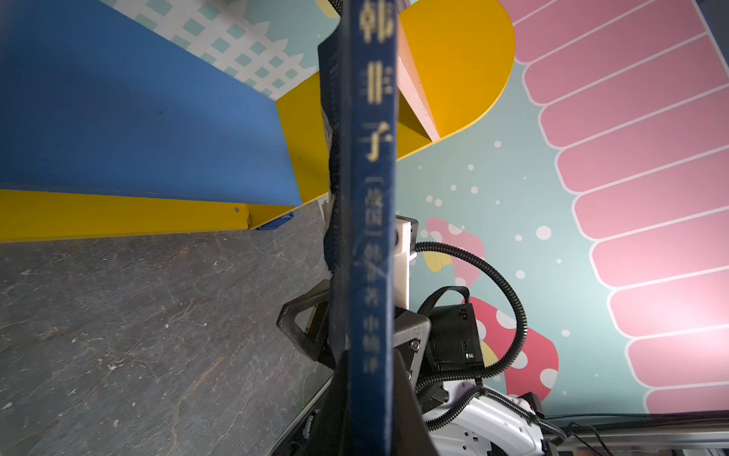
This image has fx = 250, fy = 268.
pixel column 485, row 98 distance from viewpoint - 0.346 m
pixel column 143, row 160/pixel column 275, row 93 closer to camera - Pixel column 143, row 160
camera-to-pixel column 649, row 414 distance - 0.537 m
range to pixel column 93, row 159 - 0.221 m
